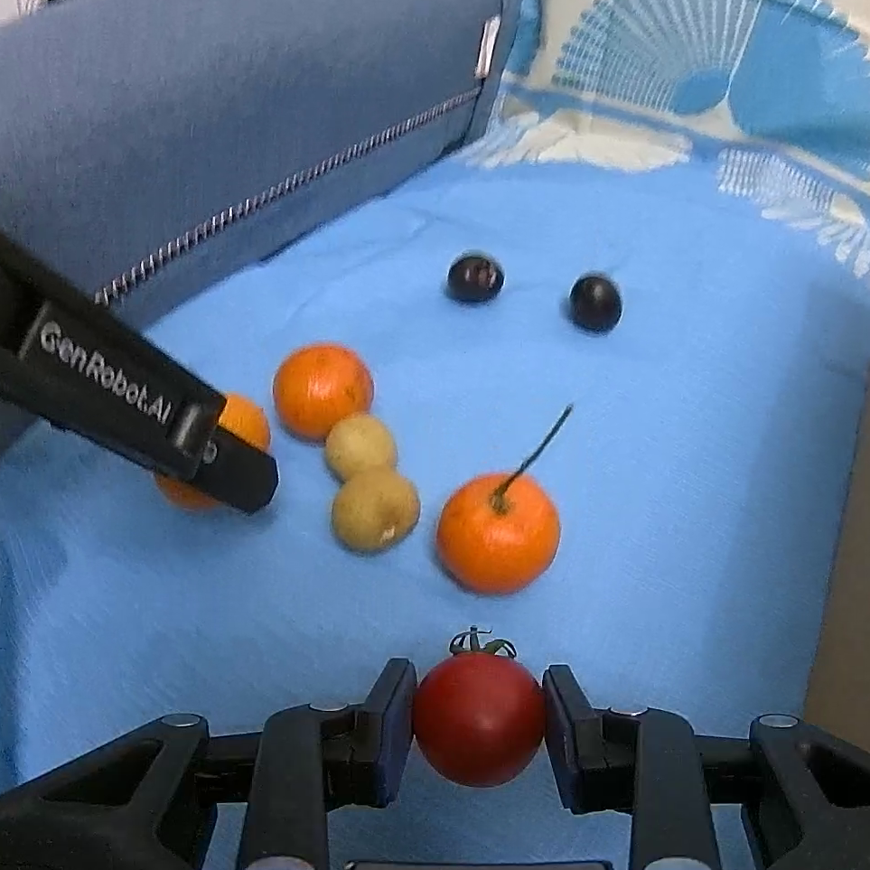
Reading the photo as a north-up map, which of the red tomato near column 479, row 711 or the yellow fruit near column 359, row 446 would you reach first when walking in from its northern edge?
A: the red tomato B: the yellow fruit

B

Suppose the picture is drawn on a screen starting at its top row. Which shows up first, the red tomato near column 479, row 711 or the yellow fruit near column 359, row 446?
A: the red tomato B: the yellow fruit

B

